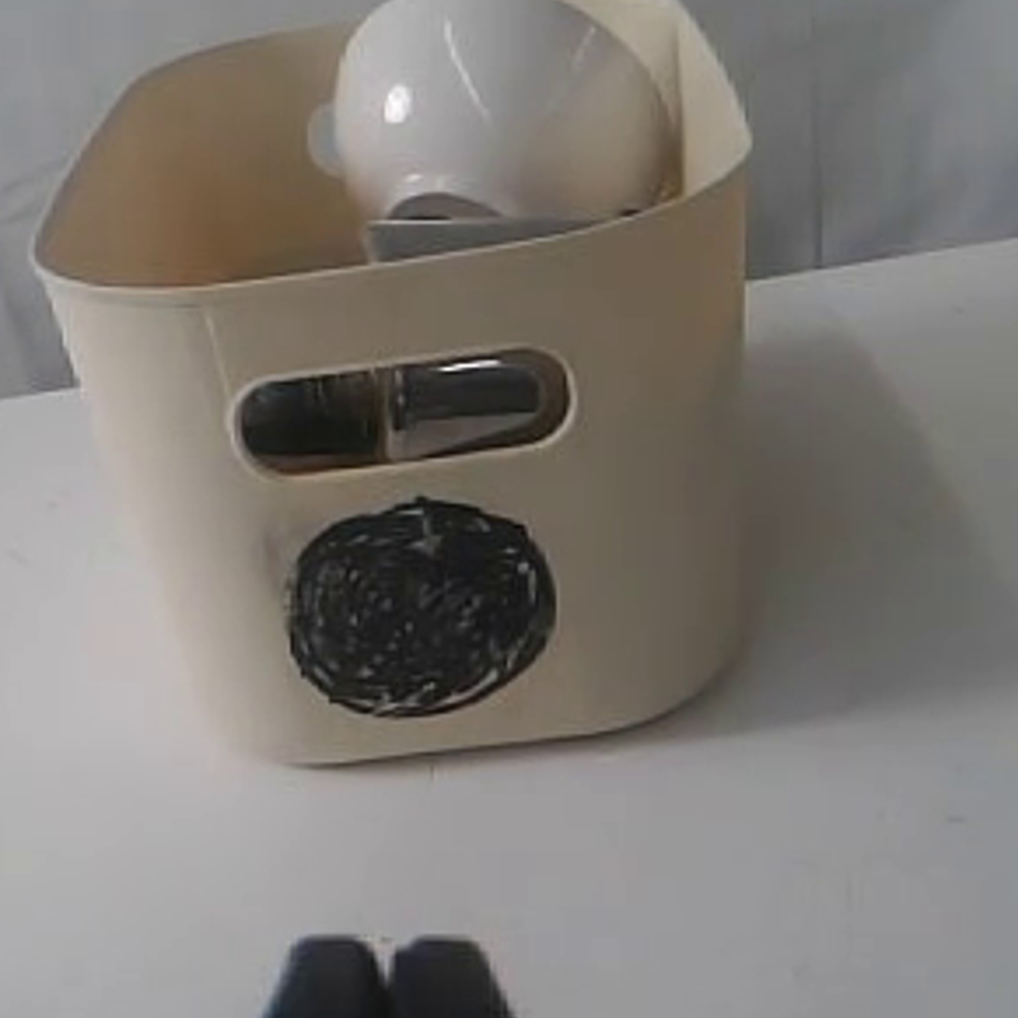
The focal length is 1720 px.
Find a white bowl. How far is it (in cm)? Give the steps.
Location: (488, 103)
Edges: (334, 101), (662, 101)
Span in pixels = 662 - 334 = 328 px
Actual span ~ 10.3 cm
Distance from the camera = focal length * actual span / span in pixels = 1720 * 10.3 / 328 = 54.0 cm
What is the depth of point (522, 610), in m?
0.422
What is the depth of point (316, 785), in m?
0.458
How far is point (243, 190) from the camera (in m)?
0.595
